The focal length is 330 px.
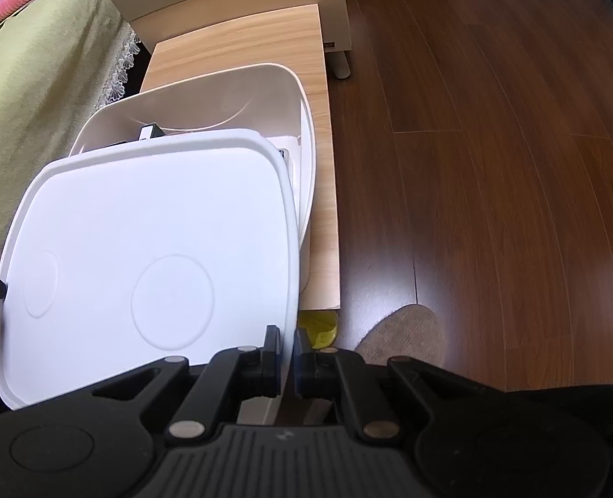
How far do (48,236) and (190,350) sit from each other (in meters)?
0.148

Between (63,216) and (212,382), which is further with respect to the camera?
(63,216)

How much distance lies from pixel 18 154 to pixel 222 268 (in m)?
0.549

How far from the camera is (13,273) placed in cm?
18.0

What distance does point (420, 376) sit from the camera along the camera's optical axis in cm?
7.8

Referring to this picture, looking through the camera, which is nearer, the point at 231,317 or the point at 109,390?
the point at 109,390

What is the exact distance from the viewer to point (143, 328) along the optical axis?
155 millimetres

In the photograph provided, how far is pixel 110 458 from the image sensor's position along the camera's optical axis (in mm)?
39

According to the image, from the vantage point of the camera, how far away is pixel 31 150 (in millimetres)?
432

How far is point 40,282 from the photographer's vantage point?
172mm

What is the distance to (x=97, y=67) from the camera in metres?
0.632

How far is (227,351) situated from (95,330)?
4.60 inches

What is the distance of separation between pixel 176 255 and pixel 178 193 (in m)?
0.039

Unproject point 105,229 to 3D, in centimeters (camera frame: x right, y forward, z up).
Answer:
(-12.6, 17.9, 1.3)

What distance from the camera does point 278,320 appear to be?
146 mm

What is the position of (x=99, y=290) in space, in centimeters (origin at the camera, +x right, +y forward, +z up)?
(-12.1, 16.5, -2.4)
